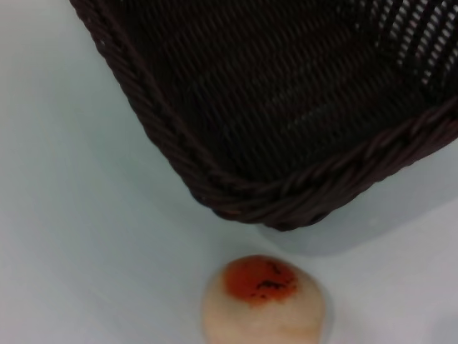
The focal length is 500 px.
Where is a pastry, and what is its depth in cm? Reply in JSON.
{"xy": [265, 305], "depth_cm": 23.5}
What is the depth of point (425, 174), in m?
0.304
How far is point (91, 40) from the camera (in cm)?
39.5
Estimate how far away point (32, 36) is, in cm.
40.3
